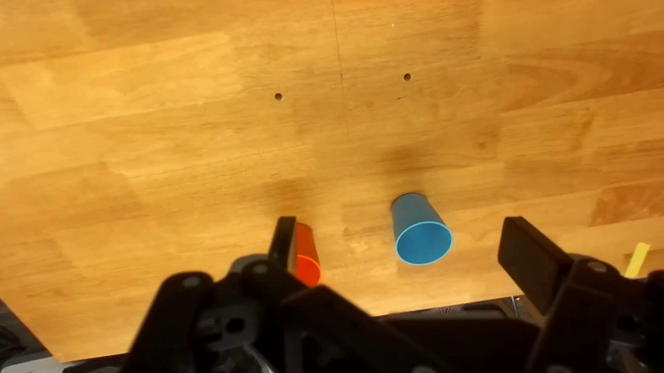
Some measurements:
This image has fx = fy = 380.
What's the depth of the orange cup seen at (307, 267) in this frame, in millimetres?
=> ~566 millimetres
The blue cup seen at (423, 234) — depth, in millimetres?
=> ~566 millimetres
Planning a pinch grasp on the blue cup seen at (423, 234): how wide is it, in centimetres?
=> ~7.6 centimetres
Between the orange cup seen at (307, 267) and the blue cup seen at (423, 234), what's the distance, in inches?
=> ~7.0 inches
